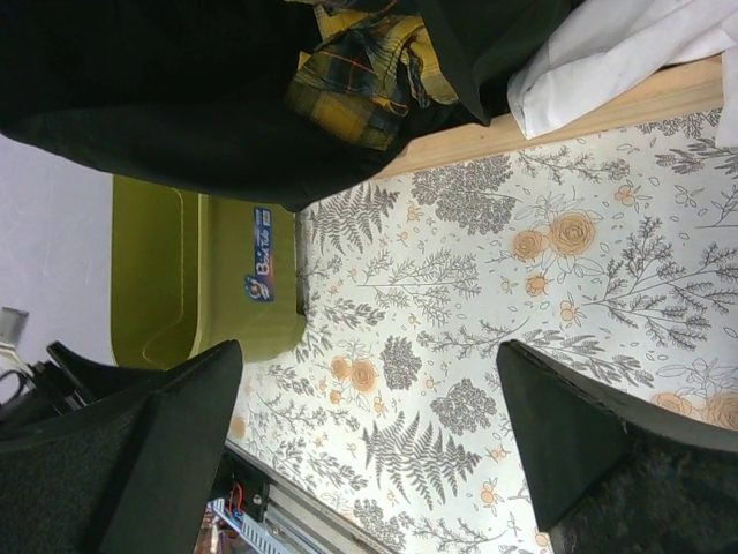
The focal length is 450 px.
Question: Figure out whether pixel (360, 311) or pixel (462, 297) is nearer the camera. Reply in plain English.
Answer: It looks like pixel (462, 297) is nearer.

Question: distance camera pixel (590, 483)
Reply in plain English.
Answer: 8.7 centimetres or so.

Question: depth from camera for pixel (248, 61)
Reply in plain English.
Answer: Roughly 40.0 centimetres from the viewpoint.

